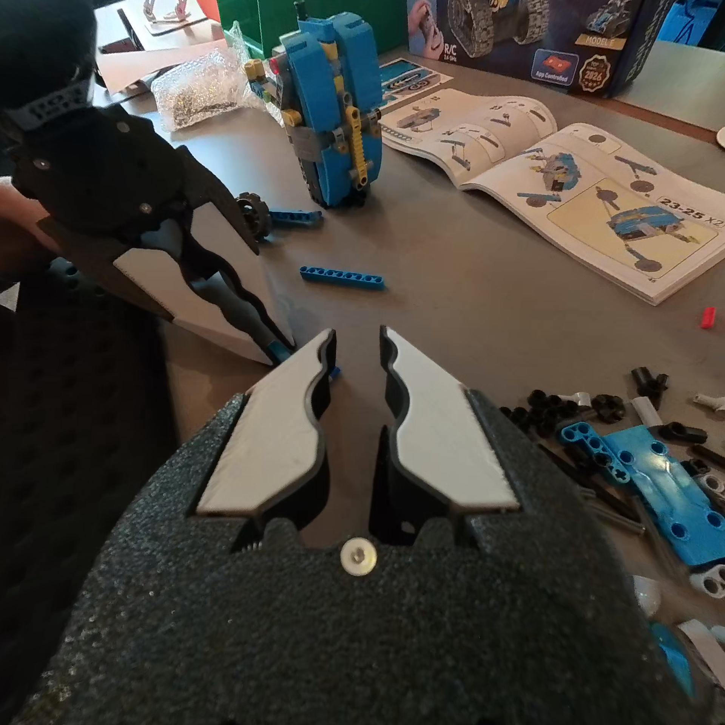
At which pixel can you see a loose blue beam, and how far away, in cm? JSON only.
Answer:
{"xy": [341, 278], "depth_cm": 23.8}

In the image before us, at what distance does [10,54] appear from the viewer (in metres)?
0.094

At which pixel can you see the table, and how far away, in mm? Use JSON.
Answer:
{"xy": [470, 274], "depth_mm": 232}

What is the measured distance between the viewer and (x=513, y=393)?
18.0 cm

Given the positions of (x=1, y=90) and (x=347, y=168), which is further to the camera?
(x=347, y=168)

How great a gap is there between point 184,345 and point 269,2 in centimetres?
47.0

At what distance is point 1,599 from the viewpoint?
140mm

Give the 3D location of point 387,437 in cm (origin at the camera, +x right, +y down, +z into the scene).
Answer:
(1.4, 4.3, 17.6)

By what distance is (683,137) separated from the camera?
0.919ft

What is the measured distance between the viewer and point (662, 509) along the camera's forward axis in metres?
0.135

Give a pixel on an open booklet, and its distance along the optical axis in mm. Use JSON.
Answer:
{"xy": [549, 176], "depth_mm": 258}

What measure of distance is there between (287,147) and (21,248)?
28.8 cm

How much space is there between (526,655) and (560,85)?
52.7 centimetres

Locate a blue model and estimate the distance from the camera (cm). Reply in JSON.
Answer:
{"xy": [333, 118], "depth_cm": 22.6}

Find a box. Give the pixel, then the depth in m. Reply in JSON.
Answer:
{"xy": [549, 39], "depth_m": 0.337}

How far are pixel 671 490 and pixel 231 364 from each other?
0.254 m

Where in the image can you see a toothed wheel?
(253, 214)

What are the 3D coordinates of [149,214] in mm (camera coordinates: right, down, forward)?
(-119, -83, 170)

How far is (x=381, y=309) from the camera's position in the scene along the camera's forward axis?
226mm

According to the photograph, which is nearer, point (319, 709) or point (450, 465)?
point (319, 709)

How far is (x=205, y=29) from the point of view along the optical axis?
0.763 meters

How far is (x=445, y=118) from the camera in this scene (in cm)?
34.4

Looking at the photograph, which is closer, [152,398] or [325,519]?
[325,519]
